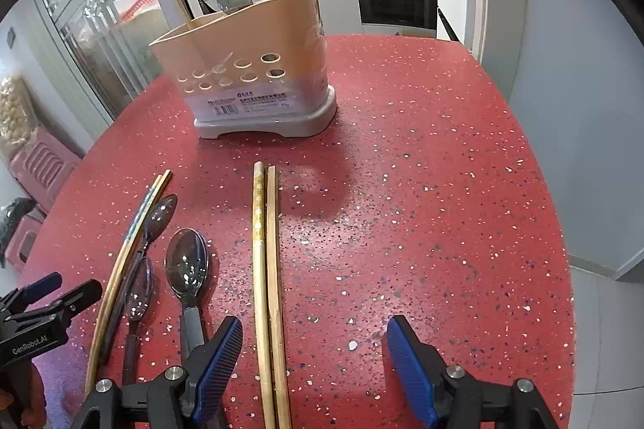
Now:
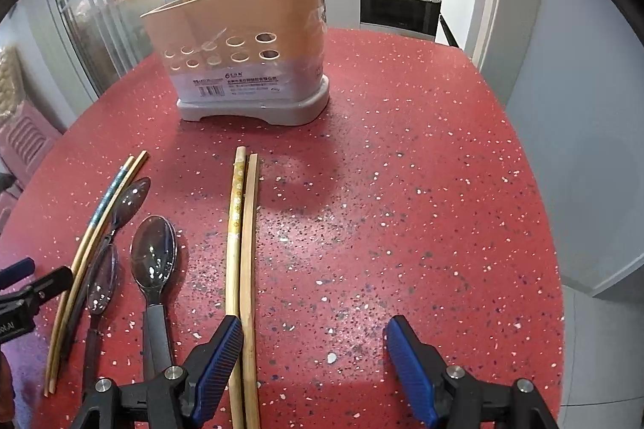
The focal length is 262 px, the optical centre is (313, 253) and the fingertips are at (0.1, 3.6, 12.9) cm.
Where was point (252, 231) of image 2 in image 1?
[275, 237]
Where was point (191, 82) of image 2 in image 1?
[205, 103]
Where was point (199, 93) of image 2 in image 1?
[214, 113]
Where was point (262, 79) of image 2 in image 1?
[271, 96]
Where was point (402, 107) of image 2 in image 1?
[406, 109]
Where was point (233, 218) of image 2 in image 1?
[255, 227]
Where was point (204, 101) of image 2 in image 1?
[220, 119]
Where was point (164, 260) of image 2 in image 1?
[197, 267]
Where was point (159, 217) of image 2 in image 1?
[189, 229]
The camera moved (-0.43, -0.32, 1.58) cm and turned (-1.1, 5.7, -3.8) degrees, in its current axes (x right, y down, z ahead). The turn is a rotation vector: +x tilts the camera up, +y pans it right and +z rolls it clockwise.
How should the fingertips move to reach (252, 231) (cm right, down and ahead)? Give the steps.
Match in image 1: (275, 237)
Lens distortion: small
Without the rotation = (275, 237) rotated by (1.1, -5.7, 3.8) degrees = (249, 228)
Shift in x = 249 - 252 = -3 px, too small to triangulate
Estimated depth ≈ 15.1 cm
Right of the camera = (x - centre x) · depth / focal length = (252 - 313) · 15.1 / 262 = -3.5 cm
Down from the camera = (y - centre y) · depth / focal length = (231 - 253) · 15.1 / 262 = -1.3 cm
Offset = (right, down, depth) - fingertips = (-3.5, -1.3, 15.1) - (0.1, 3.6, 12.9) = (-3.6, -4.9, 2.2) cm
Would the fingertips close on that exact spot? no
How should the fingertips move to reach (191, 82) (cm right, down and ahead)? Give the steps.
Match in image 1: (205, 103)
Lens distortion: too large to triangulate
Estimated depth ≈ 17.6 cm
Right of the camera ≈ -10.8 cm
Down from the camera ≈ -15.1 cm
Offset = (right, down, depth) - fingertips = (-10.8, -15.1, 17.6) - (0.1, 3.6, 12.9) = (-10.9, -18.7, 4.7) cm
Would the fingertips close on that exact spot? no
